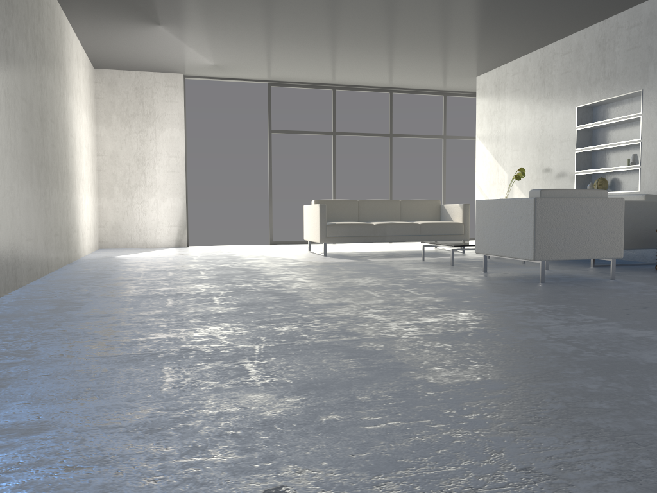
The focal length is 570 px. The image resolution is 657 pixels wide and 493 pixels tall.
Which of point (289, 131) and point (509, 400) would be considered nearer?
point (509, 400)

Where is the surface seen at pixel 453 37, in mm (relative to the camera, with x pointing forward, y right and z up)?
(6551, 1437, 2405)

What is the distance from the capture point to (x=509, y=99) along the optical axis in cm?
766

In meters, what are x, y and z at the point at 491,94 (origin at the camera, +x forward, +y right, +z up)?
(8.09, 2.32, 2.16)

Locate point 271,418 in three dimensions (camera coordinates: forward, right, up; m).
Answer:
(1.38, -0.14, -0.42)

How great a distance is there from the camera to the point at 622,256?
13.5 feet

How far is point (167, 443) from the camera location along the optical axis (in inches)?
48.6

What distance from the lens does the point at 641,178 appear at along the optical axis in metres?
5.55

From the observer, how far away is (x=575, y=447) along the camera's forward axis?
120 centimetres

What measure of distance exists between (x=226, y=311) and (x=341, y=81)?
21.3 feet

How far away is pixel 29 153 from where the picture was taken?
13.7 ft

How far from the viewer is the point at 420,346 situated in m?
2.11

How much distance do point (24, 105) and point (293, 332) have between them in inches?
117

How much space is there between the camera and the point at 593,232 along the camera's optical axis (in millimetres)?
4038

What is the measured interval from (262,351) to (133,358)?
1.45ft

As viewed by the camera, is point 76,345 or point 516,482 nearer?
point 516,482

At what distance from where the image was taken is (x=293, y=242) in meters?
8.93

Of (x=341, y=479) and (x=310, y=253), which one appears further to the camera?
(x=310, y=253)

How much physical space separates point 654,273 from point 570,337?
110 inches

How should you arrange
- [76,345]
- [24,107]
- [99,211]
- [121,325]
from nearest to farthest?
[76,345]
[121,325]
[24,107]
[99,211]

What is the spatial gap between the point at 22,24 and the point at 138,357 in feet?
10.7

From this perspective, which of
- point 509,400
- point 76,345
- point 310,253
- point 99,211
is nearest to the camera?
point 509,400

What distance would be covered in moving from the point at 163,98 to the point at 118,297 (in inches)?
215
